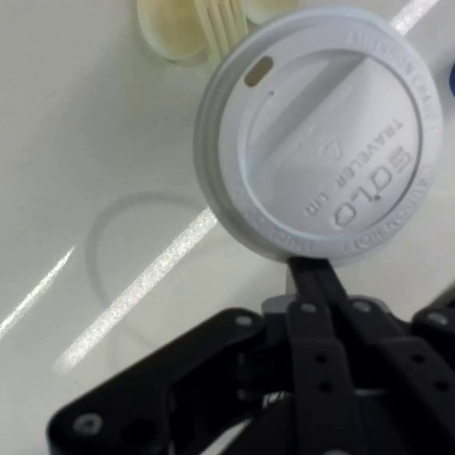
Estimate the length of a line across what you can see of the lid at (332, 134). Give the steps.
Real size ≈ 8.2 cm
Edge pixels: (194, 134), (442, 134)
Size in pixels = 442 - 194 = 248 px
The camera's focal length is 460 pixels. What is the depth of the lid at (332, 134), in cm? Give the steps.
Depth = focal length · real size / size in pixels = 460 · 8.2 / 248 = 15.2 cm
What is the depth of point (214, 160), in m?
0.15
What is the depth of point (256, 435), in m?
0.09
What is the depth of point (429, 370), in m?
0.09
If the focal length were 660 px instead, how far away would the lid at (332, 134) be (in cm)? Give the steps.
Depth = focal length · real size / size in pixels = 660 · 8.2 / 248 = 21.8 cm
